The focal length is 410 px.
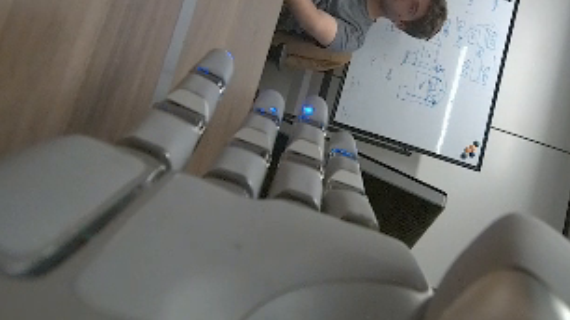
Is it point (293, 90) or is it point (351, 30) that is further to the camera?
point (293, 90)

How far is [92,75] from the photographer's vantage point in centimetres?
18.9

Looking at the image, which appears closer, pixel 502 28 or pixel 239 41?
pixel 239 41

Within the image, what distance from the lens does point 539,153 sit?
81.77 inches

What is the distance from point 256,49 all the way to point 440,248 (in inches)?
78.68

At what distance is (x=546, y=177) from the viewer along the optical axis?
2.076m

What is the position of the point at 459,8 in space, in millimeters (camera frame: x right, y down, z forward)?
(866, -700, 1872)

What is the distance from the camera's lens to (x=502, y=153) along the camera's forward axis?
209.7 cm

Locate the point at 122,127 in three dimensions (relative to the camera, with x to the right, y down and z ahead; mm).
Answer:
(-78, -17, 228)

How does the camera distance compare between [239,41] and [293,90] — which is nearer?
[239,41]

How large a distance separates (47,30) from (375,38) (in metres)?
1.893

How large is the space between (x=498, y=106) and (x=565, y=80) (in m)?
0.435

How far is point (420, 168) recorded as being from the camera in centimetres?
212.2

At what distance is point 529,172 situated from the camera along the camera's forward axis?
2084 mm

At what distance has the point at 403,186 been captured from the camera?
25.66 inches

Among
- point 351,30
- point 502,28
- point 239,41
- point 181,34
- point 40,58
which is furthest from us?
point 502,28

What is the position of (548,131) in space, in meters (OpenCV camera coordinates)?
(1.473, -0.137, 2.067)

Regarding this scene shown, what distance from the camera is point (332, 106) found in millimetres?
1950

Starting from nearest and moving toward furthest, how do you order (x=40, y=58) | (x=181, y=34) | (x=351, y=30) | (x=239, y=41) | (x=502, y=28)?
(x=40, y=58) → (x=181, y=34) → (x=239, y=41) → (x=351, y=30) → (x=502, y=28)

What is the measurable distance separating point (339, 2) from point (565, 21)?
1548 mm

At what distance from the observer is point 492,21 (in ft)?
6.112

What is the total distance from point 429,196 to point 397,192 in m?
0.052

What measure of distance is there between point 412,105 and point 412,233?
130.1cm
